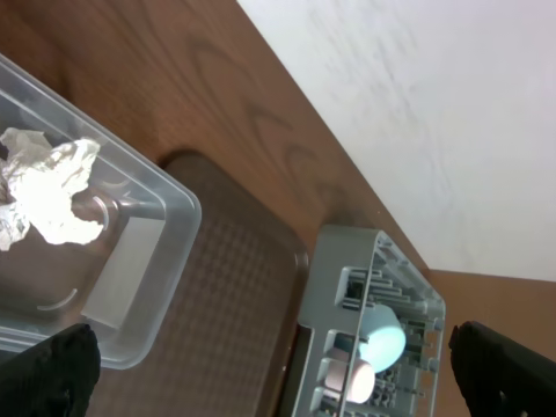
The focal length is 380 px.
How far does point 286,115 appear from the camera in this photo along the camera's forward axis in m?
0.555

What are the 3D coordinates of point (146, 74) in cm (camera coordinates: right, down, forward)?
(-12.9, -13.2, 36.7)

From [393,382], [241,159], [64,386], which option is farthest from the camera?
[393,382]

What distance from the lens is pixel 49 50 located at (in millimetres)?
296

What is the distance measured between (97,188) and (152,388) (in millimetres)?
207

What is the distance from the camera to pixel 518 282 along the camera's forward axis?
1021 millimetres

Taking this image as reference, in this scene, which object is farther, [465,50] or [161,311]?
[465,50]

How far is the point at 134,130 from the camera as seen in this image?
0.359m

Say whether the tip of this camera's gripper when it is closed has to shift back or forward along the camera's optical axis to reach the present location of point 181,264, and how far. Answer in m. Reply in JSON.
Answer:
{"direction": "forward", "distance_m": 0.188}

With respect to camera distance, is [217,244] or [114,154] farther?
[217,244]

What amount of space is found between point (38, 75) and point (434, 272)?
1128mm

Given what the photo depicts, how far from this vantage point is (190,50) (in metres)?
0.411

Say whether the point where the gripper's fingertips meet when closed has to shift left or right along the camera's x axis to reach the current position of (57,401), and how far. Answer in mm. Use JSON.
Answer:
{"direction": "left", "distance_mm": 46}

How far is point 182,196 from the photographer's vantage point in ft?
0.939

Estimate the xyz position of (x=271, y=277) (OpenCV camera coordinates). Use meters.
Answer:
(-0.009, 0.096, 0.523)

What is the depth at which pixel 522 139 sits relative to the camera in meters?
0.549

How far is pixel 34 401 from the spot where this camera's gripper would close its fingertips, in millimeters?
51

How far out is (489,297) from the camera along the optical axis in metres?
1.044

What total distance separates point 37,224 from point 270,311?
1.134 ft

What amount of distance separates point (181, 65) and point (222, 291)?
0.260m

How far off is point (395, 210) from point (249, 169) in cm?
49.0

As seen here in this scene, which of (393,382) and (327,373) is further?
(393,382)

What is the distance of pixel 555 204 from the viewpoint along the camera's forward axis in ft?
2.208

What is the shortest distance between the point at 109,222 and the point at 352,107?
406 millimetres

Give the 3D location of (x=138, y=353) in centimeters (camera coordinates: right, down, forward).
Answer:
(-9.5, 9.9, 25.2)

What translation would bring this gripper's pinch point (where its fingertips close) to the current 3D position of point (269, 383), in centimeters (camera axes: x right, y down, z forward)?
(-1.0, 21.0, 42.6)

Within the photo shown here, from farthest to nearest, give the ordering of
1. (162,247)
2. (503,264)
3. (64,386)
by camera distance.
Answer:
(503,264) > (162,247) > (64,386)
